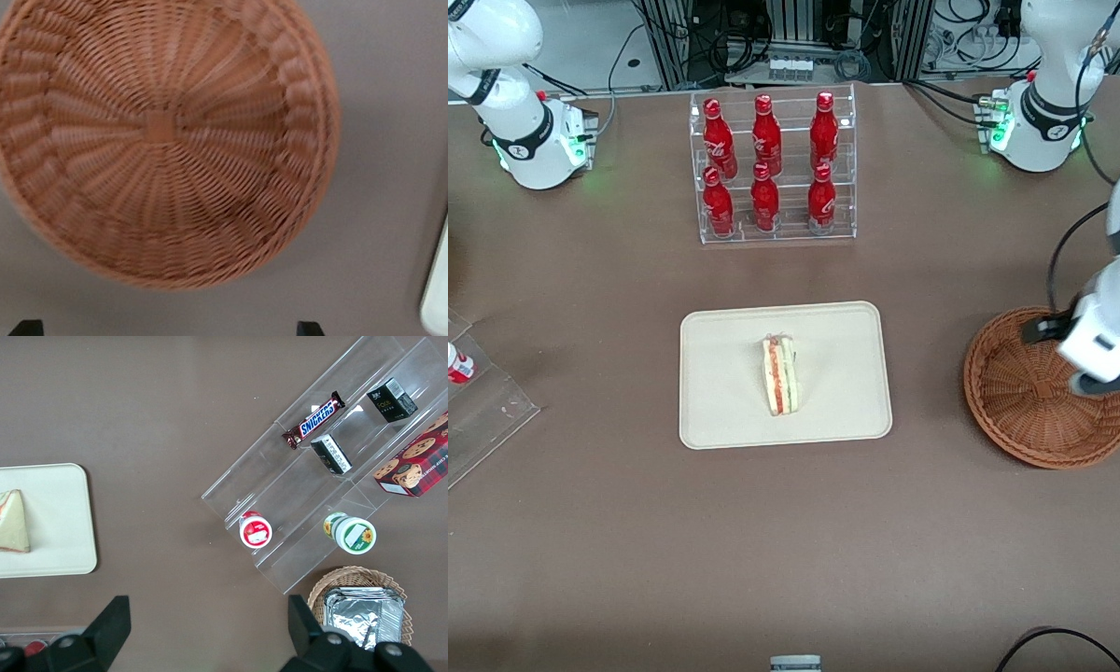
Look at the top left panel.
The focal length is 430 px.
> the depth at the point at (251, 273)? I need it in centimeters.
Approx. 44.8 cm.
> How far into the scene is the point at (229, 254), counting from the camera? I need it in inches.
Approx. 15.4 in.
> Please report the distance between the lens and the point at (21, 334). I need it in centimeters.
Approx. 12.8 cm.
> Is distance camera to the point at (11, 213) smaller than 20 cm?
No.
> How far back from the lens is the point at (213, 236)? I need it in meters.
Approx. 0.408 m.
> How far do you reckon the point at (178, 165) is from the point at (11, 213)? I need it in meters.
Approx. 0.193 m.
